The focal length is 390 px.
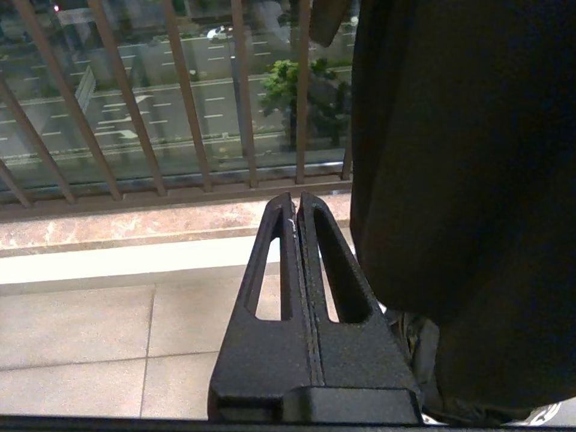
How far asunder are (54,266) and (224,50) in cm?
85.1

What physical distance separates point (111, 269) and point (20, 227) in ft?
0.93

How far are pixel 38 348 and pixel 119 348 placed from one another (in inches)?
10.02

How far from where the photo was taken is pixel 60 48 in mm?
782

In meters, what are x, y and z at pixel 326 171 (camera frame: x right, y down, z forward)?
(0.110, -0.126, 1.135)

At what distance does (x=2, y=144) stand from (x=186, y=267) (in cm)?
60.2

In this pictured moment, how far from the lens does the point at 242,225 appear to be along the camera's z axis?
3.592ft

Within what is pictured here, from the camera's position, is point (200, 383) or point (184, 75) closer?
point (184, 75)

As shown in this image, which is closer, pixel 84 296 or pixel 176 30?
pixel 176 30

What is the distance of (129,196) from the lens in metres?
1.09

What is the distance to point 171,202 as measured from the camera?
1102 millimetres

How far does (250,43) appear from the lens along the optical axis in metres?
0.81

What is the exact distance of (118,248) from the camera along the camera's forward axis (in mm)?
1125

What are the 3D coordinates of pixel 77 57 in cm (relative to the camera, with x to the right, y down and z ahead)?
(-44.3, -33.5, 80.1)

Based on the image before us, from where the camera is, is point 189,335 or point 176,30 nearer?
point 176,30

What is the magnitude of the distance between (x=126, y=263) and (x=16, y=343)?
426 millimetres

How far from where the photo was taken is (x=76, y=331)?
3.887ft

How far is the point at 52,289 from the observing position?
125.4 centimetres

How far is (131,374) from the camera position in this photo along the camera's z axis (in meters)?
1.11

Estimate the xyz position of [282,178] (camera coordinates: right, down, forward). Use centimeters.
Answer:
(-1.5, -10.8, 112.8)

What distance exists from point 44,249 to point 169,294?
1.302ft
